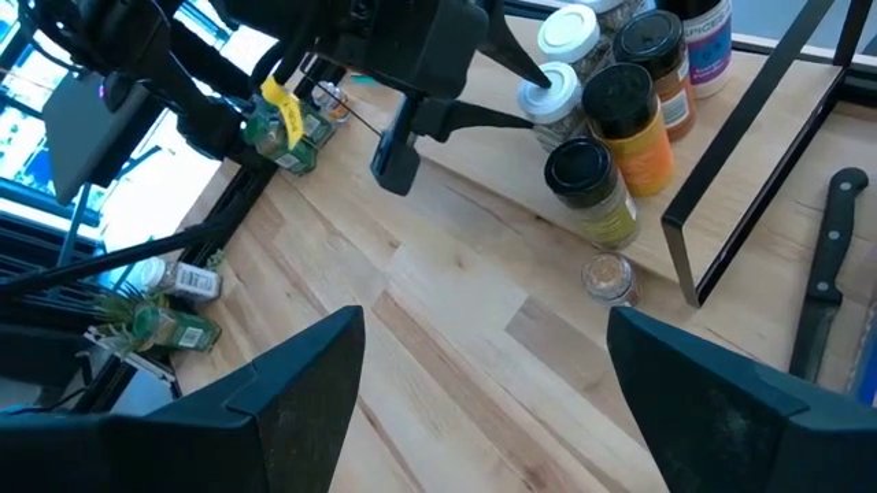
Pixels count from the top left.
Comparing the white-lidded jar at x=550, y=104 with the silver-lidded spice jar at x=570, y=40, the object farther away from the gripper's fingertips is the silver-lidded spice jar.
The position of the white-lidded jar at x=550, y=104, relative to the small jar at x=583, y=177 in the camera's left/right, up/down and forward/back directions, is 0.013 metres to the left, 0.057 metres up and 0.033 metres forward.
